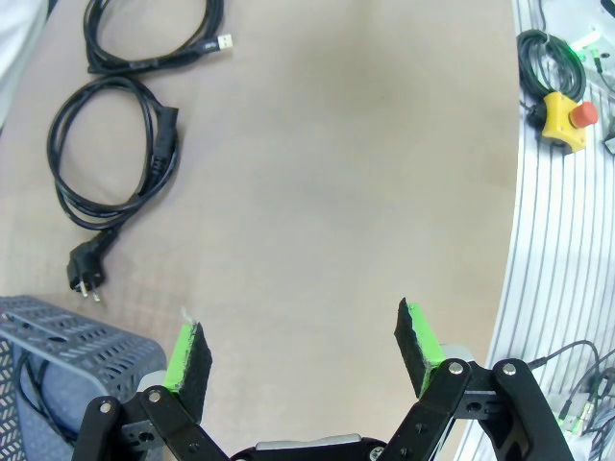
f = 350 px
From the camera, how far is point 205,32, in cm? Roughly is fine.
Approx. 30 centimeters
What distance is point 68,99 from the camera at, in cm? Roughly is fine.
Approx. 29 centimeters
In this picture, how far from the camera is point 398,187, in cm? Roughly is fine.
Approx. 31 centimeters
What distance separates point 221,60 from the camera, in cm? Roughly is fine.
Approx. 31 centimeters
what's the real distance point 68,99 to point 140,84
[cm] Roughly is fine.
Approx. 9 centimeters
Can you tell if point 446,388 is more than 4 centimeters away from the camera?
Yes
